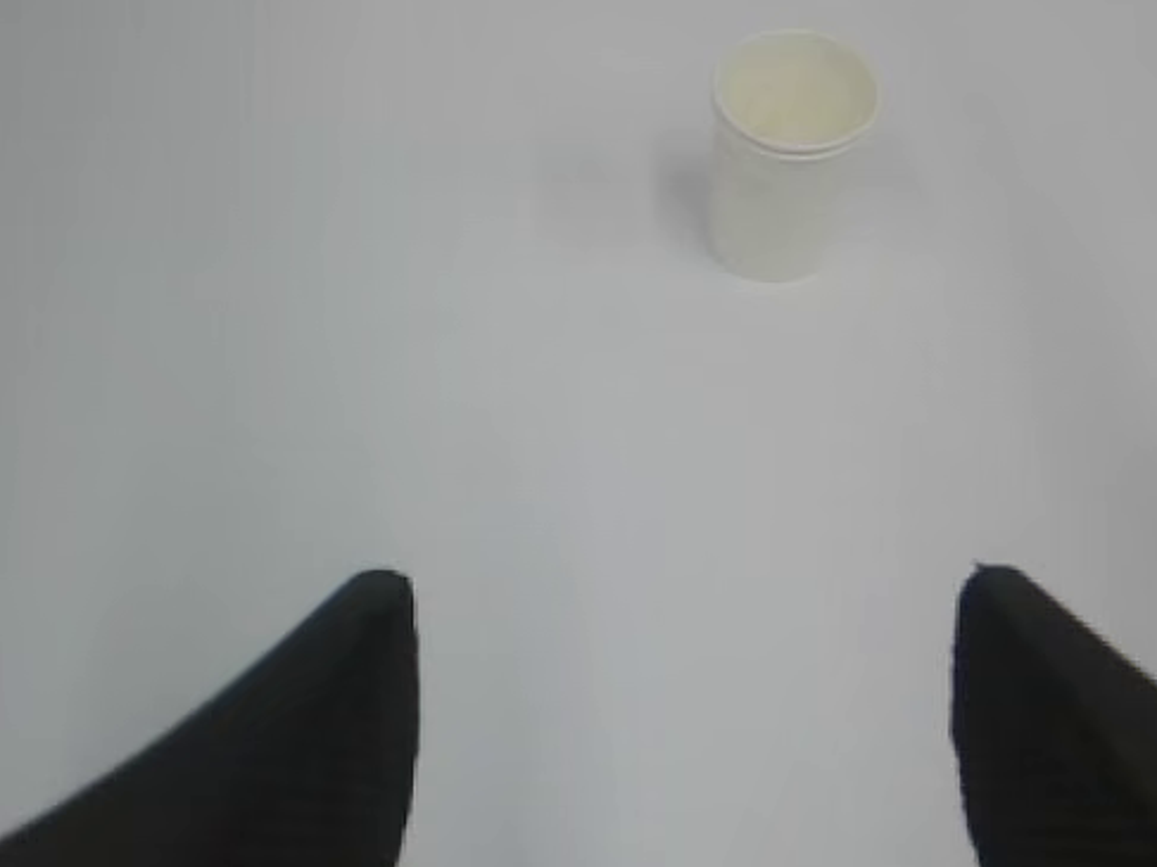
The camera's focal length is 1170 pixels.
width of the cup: 5 centimeters.
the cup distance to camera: 51 centimeters.
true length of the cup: 10 centimeters.
